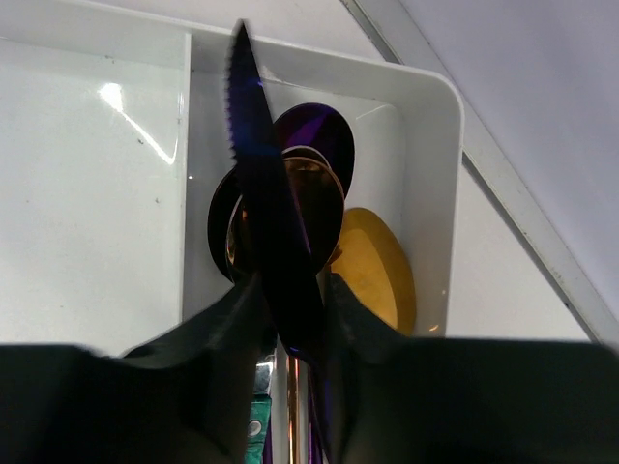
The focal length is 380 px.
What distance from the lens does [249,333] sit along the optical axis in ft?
0.35

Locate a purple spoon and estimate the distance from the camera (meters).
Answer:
[329, 135], 0.141 meters

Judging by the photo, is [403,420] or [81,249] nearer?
[403,420]

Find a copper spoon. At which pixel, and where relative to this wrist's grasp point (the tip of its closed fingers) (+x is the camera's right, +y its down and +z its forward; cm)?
[328,213], offset (1.4, -2.6, -0.7)

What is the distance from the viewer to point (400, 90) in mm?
157

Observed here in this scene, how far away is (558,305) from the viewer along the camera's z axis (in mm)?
223

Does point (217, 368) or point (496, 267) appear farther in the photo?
point (496, 267)

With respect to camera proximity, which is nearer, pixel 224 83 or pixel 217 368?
pixel 217 368

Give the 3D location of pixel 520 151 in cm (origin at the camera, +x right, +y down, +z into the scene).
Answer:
(10.9, -4.4, 19.1)

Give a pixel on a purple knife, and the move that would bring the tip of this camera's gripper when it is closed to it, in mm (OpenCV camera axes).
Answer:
[267,193], offset (-7, -31, -30)

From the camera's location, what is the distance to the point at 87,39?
0.12 metres

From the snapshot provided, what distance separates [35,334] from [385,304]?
0.13 m

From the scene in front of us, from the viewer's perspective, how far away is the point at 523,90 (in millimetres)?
166

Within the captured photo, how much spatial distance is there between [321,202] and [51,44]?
10.5cm

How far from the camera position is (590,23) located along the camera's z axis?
13.5 cm

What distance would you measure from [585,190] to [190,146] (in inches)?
7.31

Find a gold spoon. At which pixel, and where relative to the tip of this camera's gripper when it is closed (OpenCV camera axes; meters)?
[377, 275], offset (0.036, -0.001, 0.011)

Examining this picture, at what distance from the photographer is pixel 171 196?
0.14 metres

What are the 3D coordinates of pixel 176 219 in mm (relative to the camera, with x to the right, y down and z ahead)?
(-49, -7, 143)

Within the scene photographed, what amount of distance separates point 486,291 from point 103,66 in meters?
0.20

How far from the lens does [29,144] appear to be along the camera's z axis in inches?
4.92
